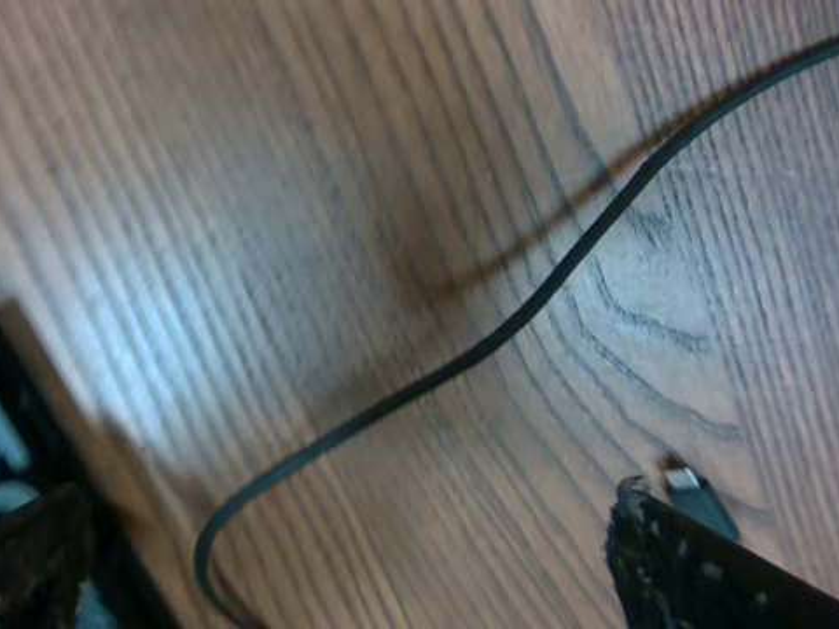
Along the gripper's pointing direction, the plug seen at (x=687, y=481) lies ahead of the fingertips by 6.0 centimeters.
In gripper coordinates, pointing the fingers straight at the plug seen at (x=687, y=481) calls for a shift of 10.1 centimeters right and 4.8 centimeters down.
